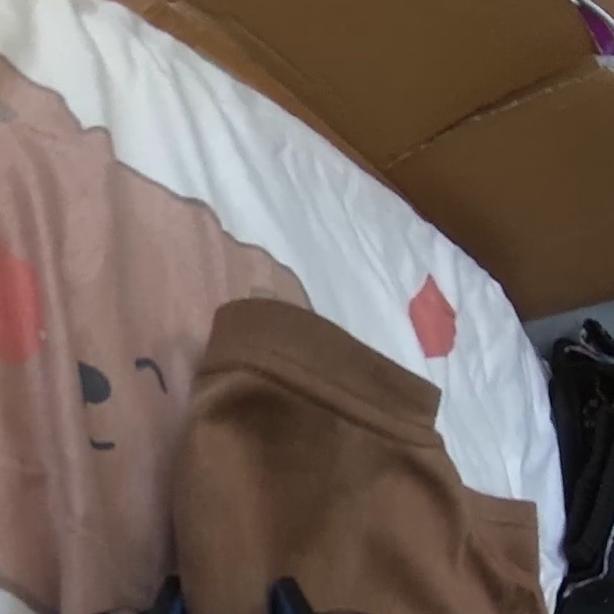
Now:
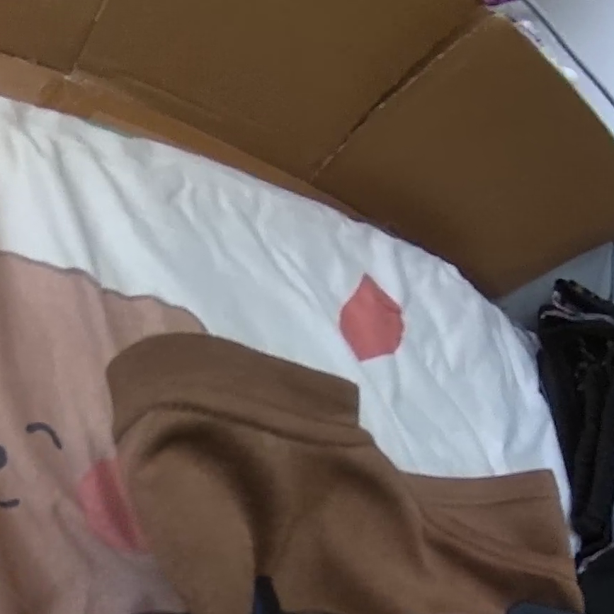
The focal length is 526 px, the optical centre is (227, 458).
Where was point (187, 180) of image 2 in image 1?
[289, 140]
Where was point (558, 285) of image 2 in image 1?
[587, 324]
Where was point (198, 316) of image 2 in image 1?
[302, 283]
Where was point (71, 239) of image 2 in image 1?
[192, 167]
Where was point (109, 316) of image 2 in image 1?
[226, 260]
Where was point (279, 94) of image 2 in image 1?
[380, 79]
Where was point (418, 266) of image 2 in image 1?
[470, 277]
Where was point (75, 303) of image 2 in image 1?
[193, 237]
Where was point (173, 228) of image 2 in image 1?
[279, 184]
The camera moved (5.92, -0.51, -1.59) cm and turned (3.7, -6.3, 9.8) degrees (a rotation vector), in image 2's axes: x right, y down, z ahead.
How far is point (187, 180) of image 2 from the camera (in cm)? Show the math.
Same point in image 1: (289, 140)
Lens distortion: too large to triangulate
Estimated depth: about 28.7 cm
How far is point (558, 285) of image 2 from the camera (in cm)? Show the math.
Same point in image 1: (587, 324)
Lens distortion: too large to triangulate
Estimated depth: about 37.8 cm
